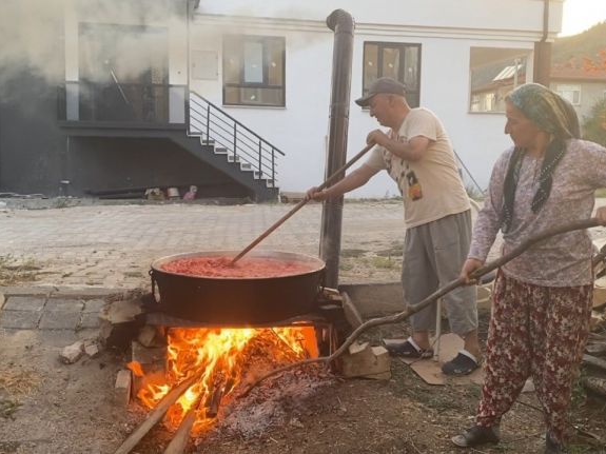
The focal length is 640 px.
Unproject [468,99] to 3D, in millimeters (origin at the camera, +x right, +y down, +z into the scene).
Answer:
(4578, -3528, 17576)

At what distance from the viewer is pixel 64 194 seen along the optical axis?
16.2 metres

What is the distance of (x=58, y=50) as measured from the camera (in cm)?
1496

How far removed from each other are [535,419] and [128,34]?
12527 mm

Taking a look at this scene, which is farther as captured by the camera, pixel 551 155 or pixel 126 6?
pixel 126 6

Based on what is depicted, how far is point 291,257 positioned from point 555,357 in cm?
202

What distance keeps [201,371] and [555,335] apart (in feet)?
6.83

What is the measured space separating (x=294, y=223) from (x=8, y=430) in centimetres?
824

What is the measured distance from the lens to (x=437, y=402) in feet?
12.4

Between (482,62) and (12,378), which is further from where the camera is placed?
(482,62)

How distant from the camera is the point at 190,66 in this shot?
16188mm

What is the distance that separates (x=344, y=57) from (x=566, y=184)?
242cm

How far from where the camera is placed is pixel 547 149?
2.87m

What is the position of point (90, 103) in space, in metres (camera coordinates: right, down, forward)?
(-5.06, -2.93, 15.34)

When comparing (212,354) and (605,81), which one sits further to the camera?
(605,81)

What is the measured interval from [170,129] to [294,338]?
11579mm

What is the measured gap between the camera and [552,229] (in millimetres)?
2540

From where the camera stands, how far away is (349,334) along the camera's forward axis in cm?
411

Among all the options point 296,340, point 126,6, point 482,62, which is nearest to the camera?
point 296,340

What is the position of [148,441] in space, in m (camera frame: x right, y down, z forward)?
(-0.80, 1.11, 3.32)

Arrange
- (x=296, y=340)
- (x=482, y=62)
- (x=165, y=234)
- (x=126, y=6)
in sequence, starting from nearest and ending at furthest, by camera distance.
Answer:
(x=296, y=340) < (x=165, y=234) < (x=126, y=6) < (x=482, y=62)

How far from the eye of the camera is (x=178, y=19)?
14899 mm

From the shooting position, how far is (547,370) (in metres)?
2.94
